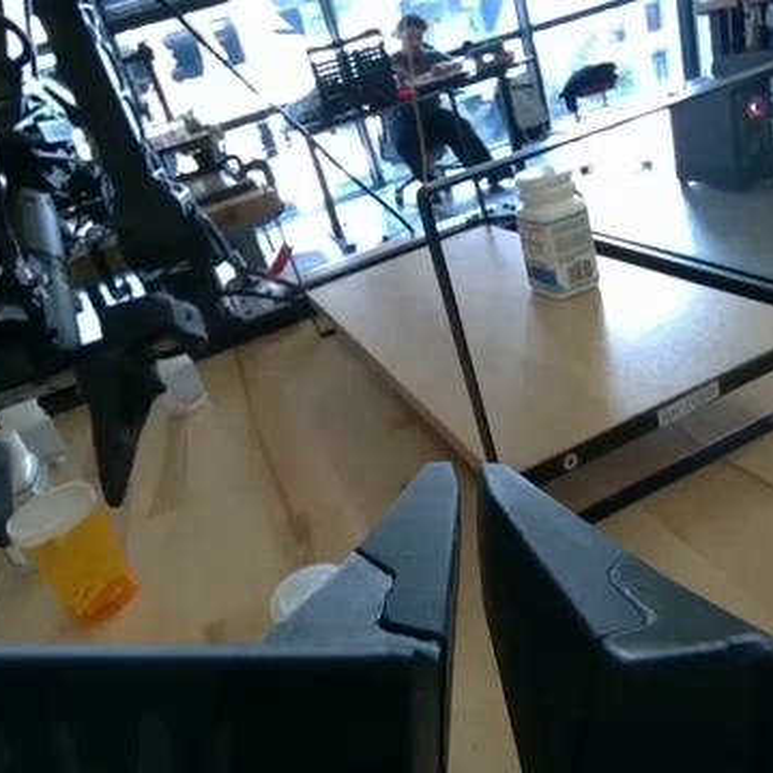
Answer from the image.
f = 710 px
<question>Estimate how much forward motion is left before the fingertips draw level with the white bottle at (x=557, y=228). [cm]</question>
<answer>35.4</answer>
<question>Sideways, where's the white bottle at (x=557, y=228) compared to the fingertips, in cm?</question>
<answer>7.7 right</answer>
